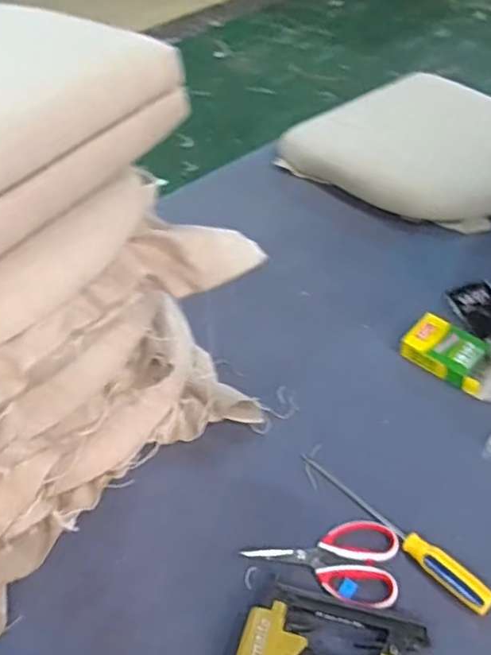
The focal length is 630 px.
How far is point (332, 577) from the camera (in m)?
0.760
